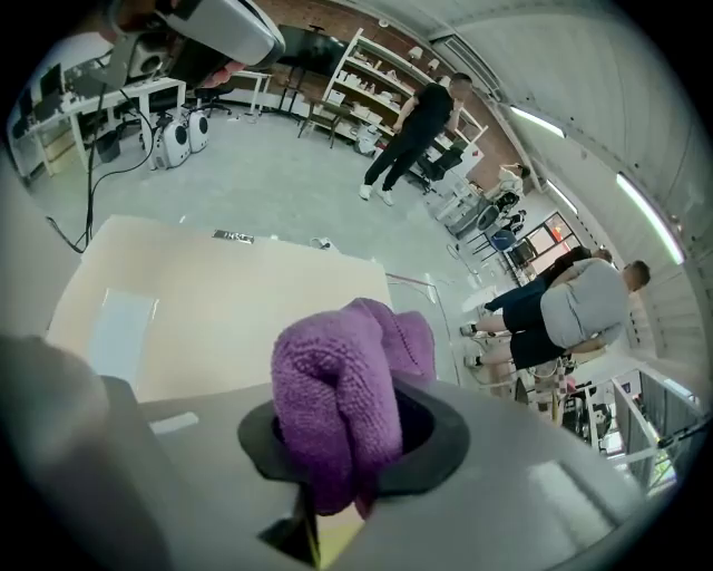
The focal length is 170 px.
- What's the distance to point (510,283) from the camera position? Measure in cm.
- About 357.6 cm
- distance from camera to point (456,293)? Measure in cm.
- About 179.2 cm
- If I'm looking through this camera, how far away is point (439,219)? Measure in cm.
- About 269.7 cm
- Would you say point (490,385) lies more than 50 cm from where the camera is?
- Yep
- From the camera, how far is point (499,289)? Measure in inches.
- About 110.0 in
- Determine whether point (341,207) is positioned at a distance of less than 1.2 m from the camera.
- Nope
